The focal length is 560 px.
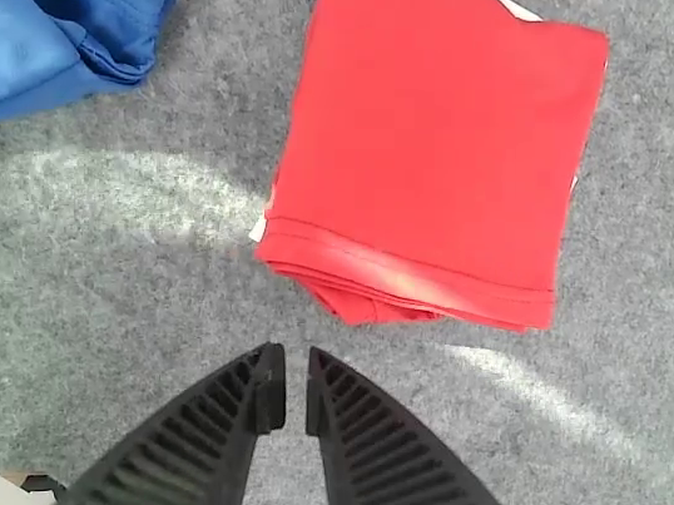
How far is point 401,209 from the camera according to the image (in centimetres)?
24.8

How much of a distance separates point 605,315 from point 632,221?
6.1cm

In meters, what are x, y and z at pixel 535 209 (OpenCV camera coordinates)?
(0.093, -0.020, 0.267)

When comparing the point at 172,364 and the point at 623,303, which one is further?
the point at 623,303

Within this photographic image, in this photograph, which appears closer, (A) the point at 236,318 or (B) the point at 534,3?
(A) the point at 236,318

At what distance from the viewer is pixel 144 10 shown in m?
0.23

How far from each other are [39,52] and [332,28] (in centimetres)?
11.7

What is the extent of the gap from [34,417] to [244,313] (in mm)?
106

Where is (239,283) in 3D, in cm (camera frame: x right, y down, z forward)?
(-4.8, 1.6, 28.0)

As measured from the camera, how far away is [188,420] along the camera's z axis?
104 mm

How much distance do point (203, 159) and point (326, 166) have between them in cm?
6.9

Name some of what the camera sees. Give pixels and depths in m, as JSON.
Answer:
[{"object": "folded red shirt", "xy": [434, 168], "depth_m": 0.254}]

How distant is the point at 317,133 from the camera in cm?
23.7

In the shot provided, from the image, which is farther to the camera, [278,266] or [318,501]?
[318,501]

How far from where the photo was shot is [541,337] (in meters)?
0.34

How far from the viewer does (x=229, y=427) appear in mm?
103

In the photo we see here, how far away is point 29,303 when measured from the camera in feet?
0.82

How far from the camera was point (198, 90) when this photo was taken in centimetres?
26.7
